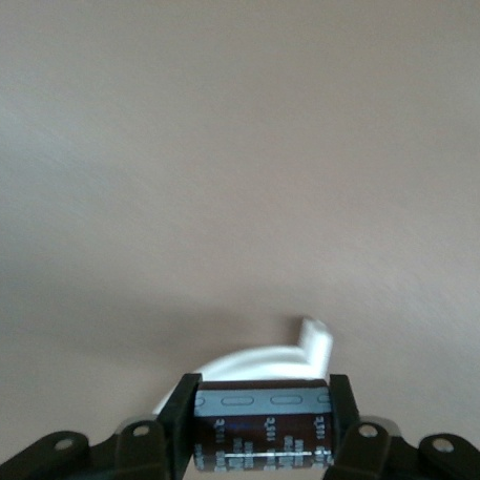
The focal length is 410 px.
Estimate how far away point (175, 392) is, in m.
0.14
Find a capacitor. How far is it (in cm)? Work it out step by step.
Position in the image: (267, 424)
Opposite edges: (261, 380), (263, 469)
Apparent size = sqrt((263 - 261)^2 + (469 - 380)^2) = 89 px
Physical size: about 2.9 cm
Distance = focal length * physical size / apparent size = 410 * 2.9 / 89 = 13.4 cm
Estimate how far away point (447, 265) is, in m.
0.25
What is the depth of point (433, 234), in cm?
24.5
